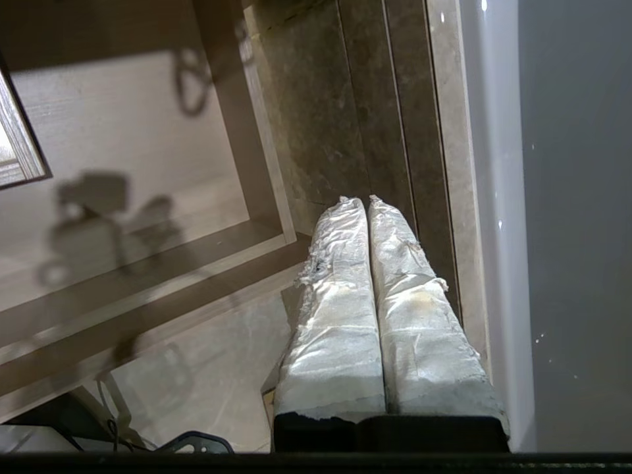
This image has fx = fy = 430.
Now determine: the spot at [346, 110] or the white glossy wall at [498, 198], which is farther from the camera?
The spot at [346, 110] lies farther out.
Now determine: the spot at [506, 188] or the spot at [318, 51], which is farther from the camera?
The spot at [318, 51] lies farther out.
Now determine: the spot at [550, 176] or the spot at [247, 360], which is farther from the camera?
The spot at [247, 360] lies farther out.
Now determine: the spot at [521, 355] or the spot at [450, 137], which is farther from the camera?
The spot at [521, 355] lies farther out.
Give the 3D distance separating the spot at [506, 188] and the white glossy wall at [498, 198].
16 millimetres or so.
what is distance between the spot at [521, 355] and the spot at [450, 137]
Around 324 millimetres, point to point.
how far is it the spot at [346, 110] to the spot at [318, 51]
About 93 millimetres, straight-line.
